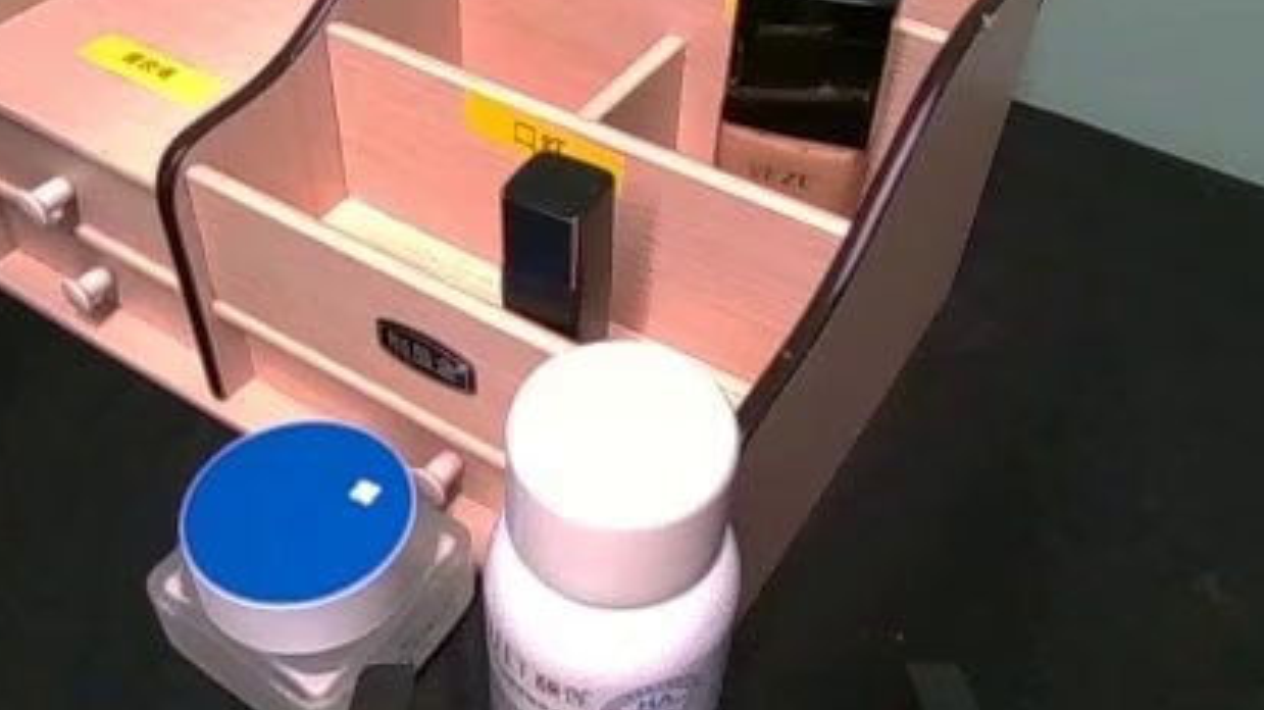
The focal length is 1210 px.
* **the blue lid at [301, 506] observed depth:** 275 millimetres
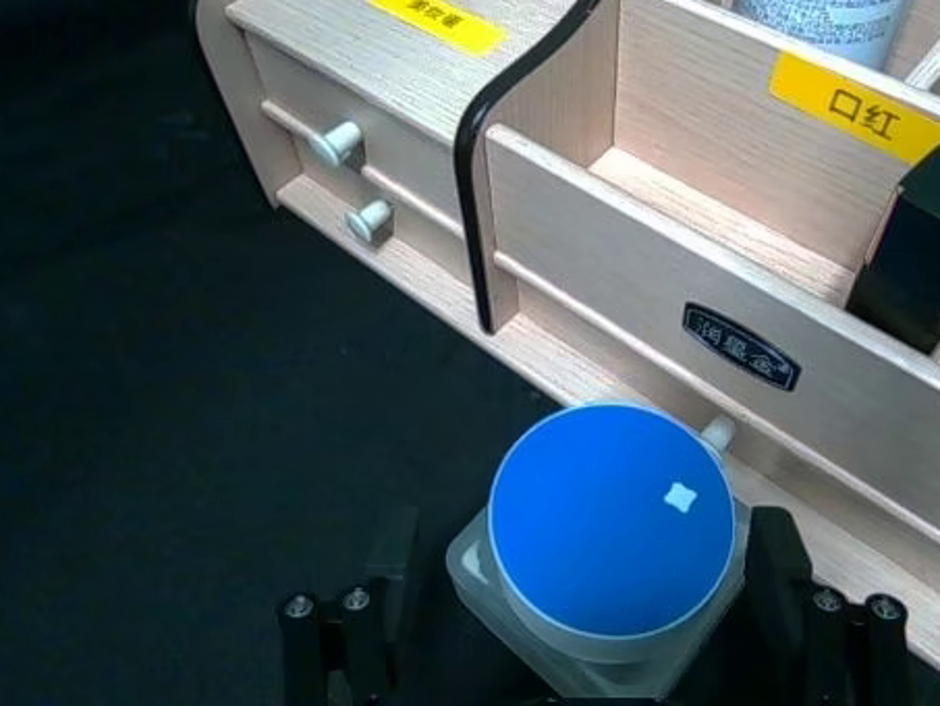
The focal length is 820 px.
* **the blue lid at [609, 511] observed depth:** 176 millimetres
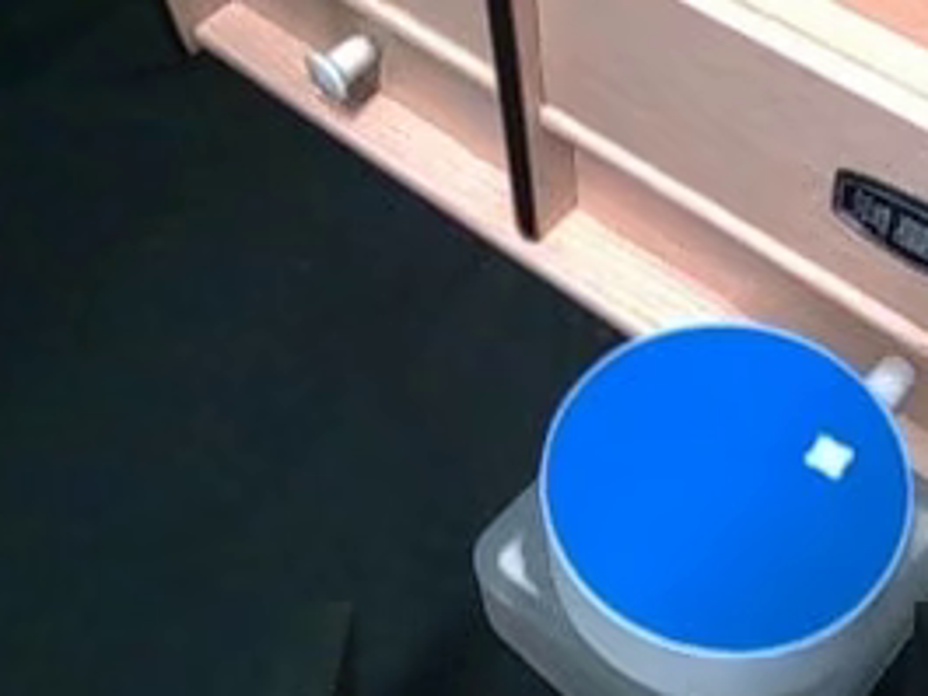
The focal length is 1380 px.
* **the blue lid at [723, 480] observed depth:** 198 millimetres
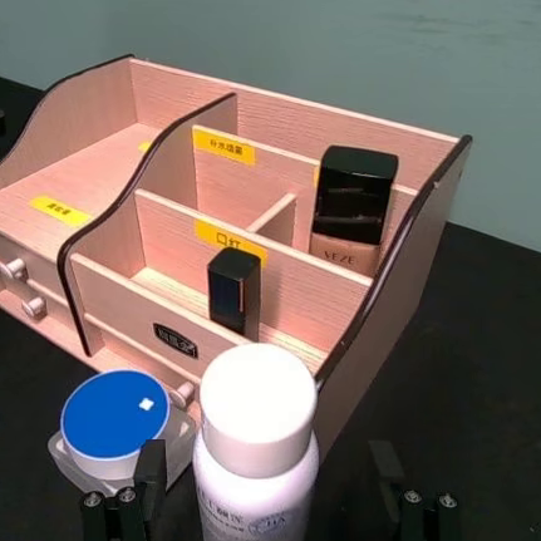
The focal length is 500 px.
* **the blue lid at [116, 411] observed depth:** 245 millimetres
